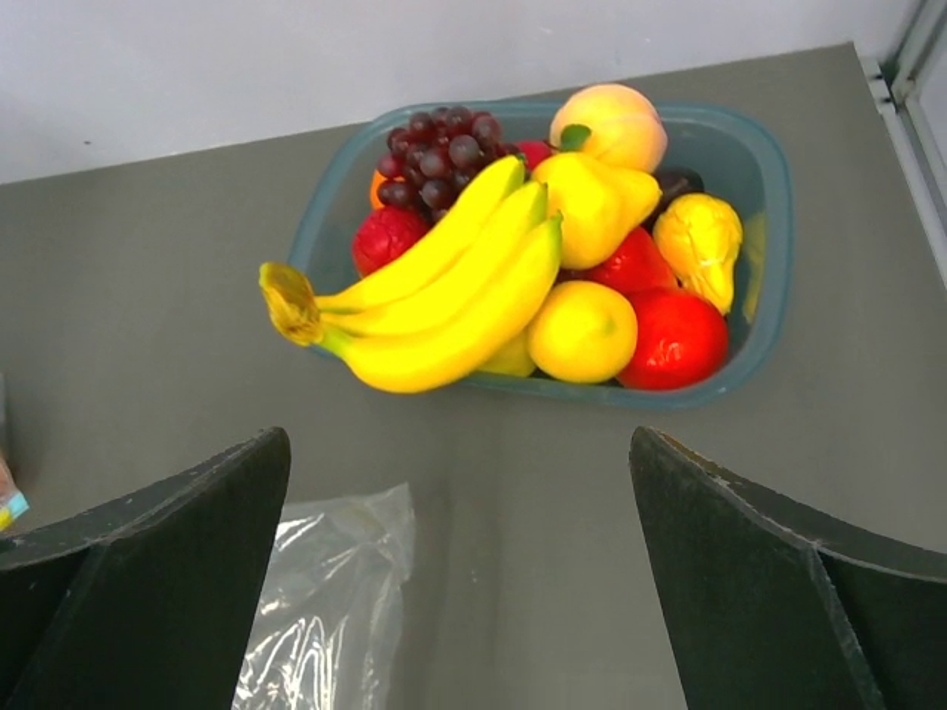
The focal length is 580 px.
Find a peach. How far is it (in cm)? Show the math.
Pixel: (626, 139)
Opposite edges: (561, 106), (667, 141)
Size in the image = √((667 − 561)² + (141 − 106)²) = 112 px
Real size ≈ 8.0 cm
Distance = focal length × real size / size in the image = 580 × 8.0 / 112 = 41.4 cm
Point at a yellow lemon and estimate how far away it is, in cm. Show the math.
Pixel: (583, 332)
Opposite edges: (557, 378), (612, 290)
Size in the image = √((612 − 557)² + (378 − 290)²) = 104 px
Real size ≈ 6.5 cm
Distance = focal length × real size / size in the image = 580 × 6.5 / 104 = 36.2 cm
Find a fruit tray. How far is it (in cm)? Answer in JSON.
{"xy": [721, 144], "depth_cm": 43.1}
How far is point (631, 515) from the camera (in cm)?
39.9
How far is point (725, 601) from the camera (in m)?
0.10
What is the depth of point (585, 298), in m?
0.36
